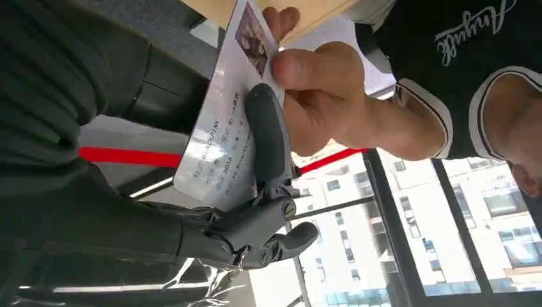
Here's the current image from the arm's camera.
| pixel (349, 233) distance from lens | 3380 mm. |
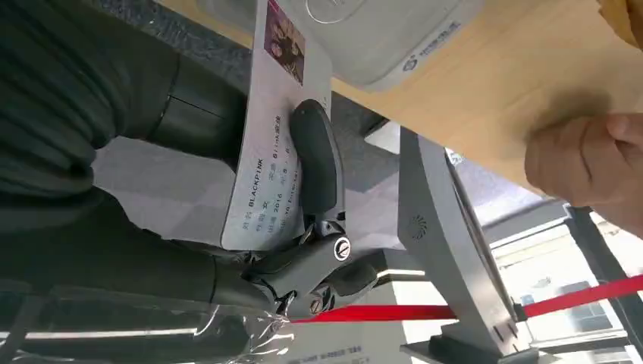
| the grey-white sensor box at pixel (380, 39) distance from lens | 168 mm. |
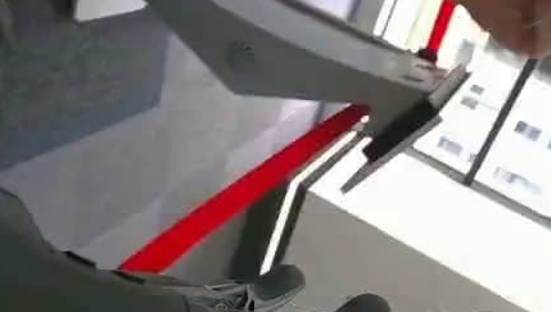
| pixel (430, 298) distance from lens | 3048 mm. |
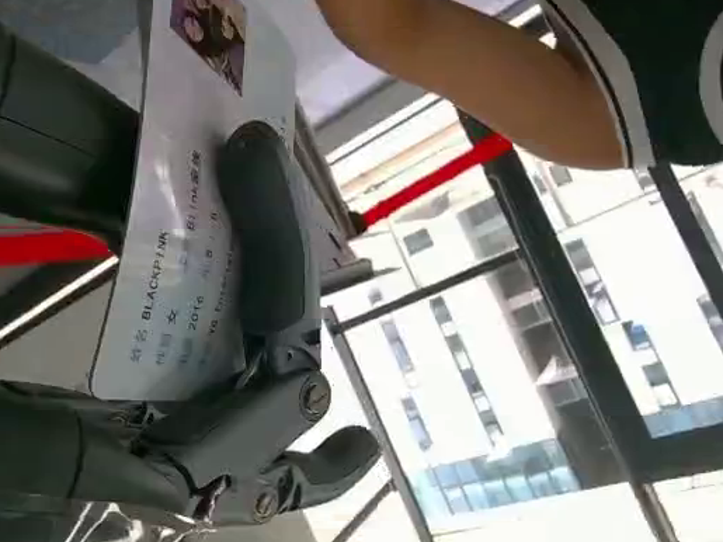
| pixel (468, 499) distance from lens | 3612 mm. |
